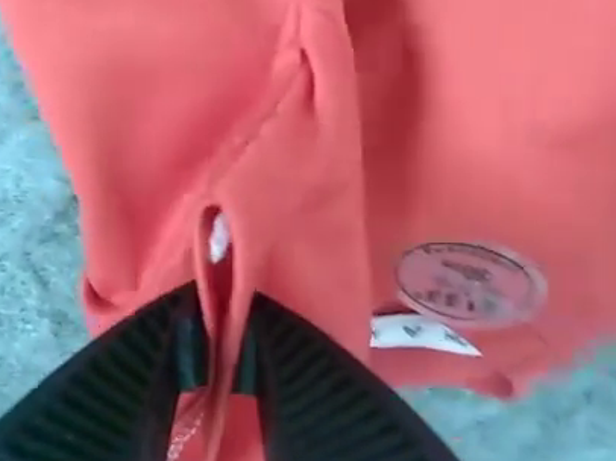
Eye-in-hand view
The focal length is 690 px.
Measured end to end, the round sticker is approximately 3.8 centimeters.
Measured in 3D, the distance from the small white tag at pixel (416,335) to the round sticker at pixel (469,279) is 2.2 centimeters.
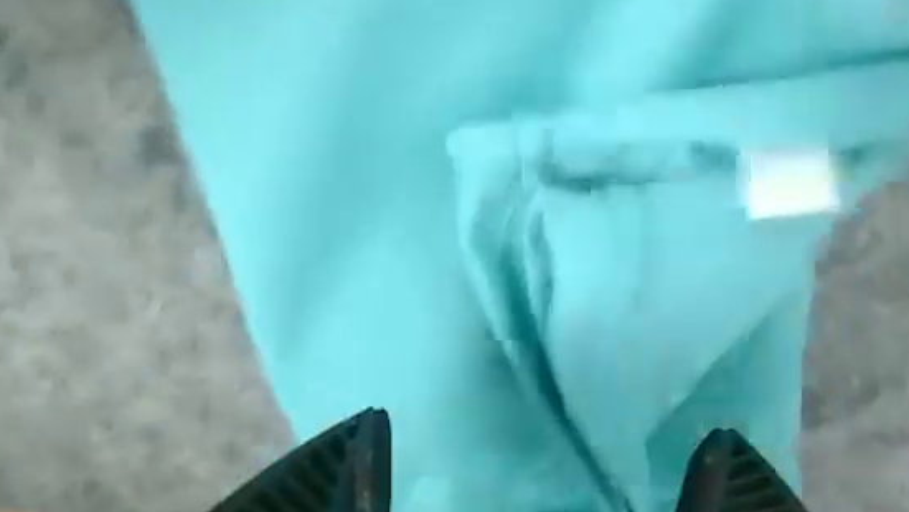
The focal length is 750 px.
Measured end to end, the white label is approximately 2.1 centimeters.
